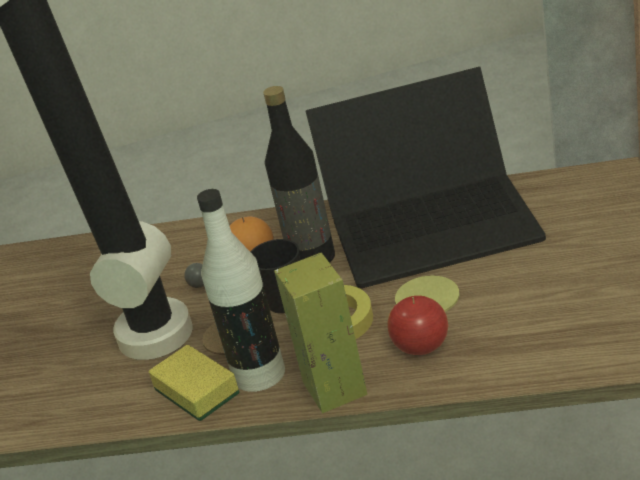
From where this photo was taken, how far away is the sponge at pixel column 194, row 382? 1.56 m
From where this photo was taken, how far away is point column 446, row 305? 1.65 m
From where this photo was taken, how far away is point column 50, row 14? 1.44 m
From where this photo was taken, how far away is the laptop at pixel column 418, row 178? 1.89 m
